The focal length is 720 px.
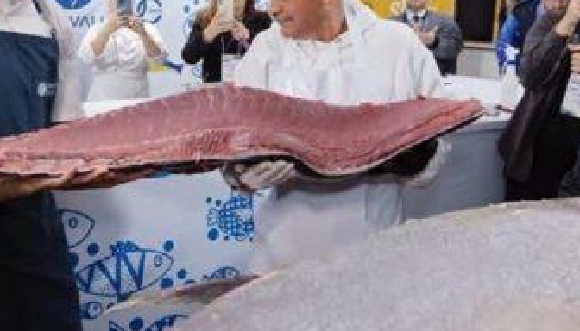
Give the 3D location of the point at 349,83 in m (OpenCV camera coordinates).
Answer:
(0.18, -0.26, 2.37)

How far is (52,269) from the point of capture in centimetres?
219

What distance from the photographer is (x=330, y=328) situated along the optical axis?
0.73m

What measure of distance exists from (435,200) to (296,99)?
131 centimetres

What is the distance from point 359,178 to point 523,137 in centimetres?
115

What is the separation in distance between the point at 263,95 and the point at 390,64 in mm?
541

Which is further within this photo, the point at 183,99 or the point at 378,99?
the point at 378,99

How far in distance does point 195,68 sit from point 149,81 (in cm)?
46

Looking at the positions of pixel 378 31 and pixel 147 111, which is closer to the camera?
pixel 147 111

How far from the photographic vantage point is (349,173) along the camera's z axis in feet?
6.20

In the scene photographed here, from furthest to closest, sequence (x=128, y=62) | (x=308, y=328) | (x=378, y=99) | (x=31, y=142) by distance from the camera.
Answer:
(x=128, y=62) → (x=378, y=99) → (x=31, y=142) → (x=308, y=328)

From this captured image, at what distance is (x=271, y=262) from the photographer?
7.38 ft

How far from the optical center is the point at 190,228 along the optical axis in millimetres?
2751

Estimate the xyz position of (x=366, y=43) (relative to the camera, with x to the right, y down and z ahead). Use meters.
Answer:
(0.24, -0.39, 2.40)

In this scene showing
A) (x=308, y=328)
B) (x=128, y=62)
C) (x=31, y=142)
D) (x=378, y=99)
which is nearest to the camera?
(x=308, y=328)

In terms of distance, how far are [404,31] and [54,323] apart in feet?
4.86

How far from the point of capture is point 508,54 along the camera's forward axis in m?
6.06

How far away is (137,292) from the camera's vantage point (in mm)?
2696

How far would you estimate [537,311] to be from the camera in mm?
747

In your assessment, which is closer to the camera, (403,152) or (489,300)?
(489,300)

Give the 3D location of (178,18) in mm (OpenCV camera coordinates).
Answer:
(-793, -1051, 5040)

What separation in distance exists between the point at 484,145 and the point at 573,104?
1.53 ft

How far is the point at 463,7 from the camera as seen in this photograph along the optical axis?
10402mm
